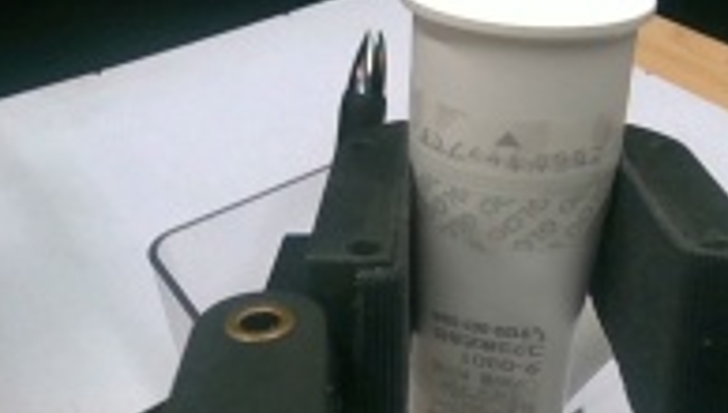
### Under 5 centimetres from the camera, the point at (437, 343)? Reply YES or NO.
NO

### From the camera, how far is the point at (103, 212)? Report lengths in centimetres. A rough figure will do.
37 centimetres

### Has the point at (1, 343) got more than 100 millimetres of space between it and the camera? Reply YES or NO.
YES

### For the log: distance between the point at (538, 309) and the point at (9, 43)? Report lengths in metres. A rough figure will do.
0.96 metres

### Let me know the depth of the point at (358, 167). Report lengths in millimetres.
83 millimetres

